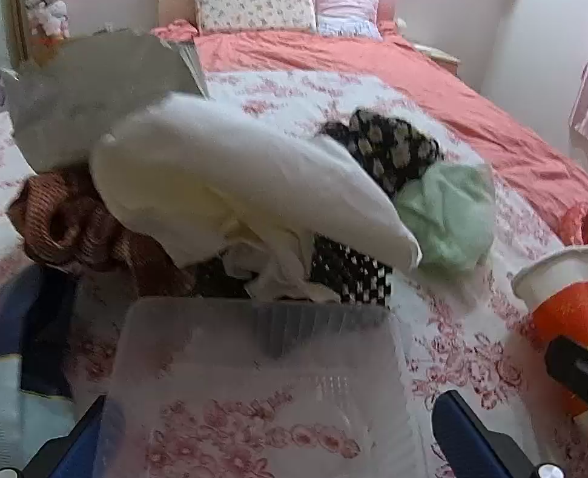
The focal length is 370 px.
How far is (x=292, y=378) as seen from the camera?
136mm

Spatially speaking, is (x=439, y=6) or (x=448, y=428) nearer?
(x=448, y=428)

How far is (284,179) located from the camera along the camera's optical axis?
10.1 cm

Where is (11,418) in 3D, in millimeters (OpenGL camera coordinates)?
(-79, -47, -72)

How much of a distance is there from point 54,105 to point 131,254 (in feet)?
0.271

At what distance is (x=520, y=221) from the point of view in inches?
9.64

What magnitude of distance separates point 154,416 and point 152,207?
76 millimetres

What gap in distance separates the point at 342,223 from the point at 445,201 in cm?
10.3

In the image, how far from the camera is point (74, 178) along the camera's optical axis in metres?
0.127

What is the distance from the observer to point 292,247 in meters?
0.115

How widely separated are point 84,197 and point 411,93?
4.567 feet

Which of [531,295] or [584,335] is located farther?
[531,295]

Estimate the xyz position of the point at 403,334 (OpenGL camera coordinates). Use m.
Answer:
(0.049, -0.041, -0.158)

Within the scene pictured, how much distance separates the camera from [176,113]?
3.50 inches

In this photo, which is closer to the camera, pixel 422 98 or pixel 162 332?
pixel 162 332

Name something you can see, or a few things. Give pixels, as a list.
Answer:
- clear plastic food container [263,430]

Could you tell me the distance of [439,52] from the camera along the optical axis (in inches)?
93.03

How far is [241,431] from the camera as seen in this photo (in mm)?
117
